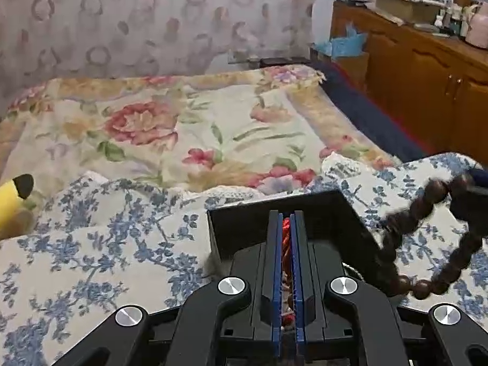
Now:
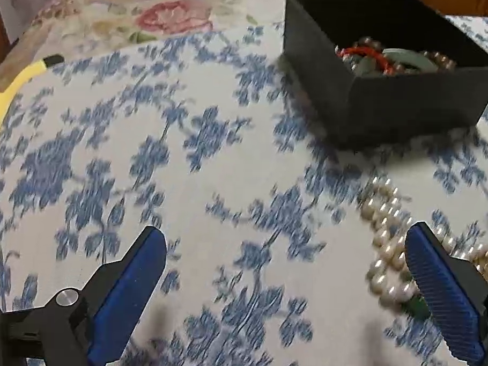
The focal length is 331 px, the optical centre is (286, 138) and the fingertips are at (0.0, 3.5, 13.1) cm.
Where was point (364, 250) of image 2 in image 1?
out of view
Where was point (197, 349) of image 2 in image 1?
out of view
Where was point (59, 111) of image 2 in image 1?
[27, 294]
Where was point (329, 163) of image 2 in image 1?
out of view
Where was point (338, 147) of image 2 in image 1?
[246, 364]
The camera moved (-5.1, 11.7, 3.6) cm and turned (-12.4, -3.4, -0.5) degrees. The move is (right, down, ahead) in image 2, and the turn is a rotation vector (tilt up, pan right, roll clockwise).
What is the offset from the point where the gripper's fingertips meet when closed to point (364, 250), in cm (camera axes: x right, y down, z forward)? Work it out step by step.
In image 1: out of view, so can't triangulate
Depth by eye ≈ 15.7 cm
Right of the camera ≈ 3.9 cm
Down from the camera ≈ 5.6 cm
From the fingertips = (right, down, depth) - fingertips = (3.9, 5.6, 15.7) - (0.0, 3.5, 13.1) = (3.9, 2.1, 2.6) cm
Would the fingertips close on that exact spot? no
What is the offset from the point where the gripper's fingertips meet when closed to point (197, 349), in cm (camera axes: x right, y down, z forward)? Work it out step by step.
In image 1: out of view, so can't triangulate
Depth by eye ≈ 11.7 cm
Right of the camera ≈ -3.8 cm
Down from the camera ≈ 9.0 cm
From the fingertips = (right, down, depth) - fingertips = (-3.8, 9.0, 11.7) - (0.0, 3.5, 13.1) = (-3.8, 5.5, -1.4) cm
Would the fingertips close on that exact spot? no
